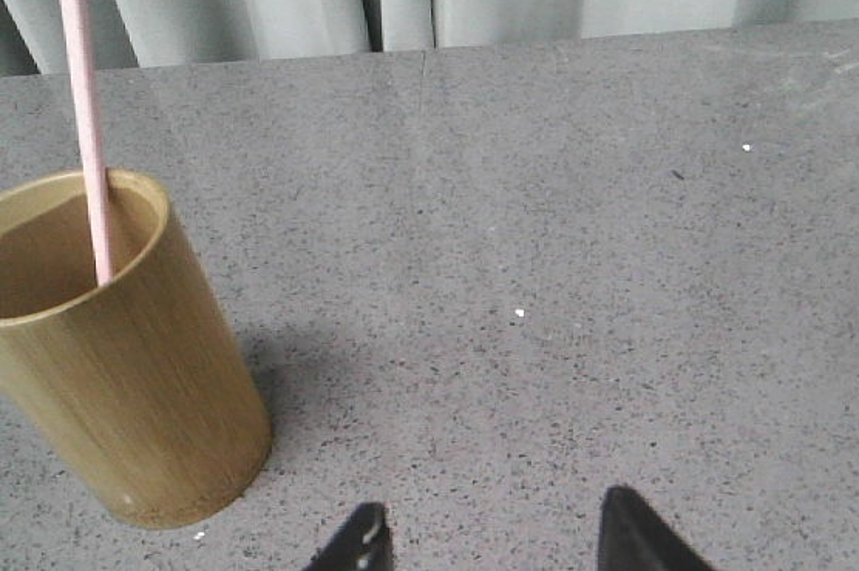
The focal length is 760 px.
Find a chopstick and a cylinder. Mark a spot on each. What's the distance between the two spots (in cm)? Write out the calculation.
Chopstick: at (85, 131), depth: about 27.7 cm
Cylinder: at (132, 364), depth: about 25.6 cm
Gap in the image plane: about 8.8 cm
Depth gap = 27.7 - 25.6 = 2.1 cm
Straight-line distance = sqrt(gap in the image plane^2 + depth gap^2) = sqrt(8.8^2 + 2.1^2) = 9.0 cm
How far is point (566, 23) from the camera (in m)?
0.627
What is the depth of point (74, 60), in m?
0.272
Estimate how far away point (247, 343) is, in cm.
39.9
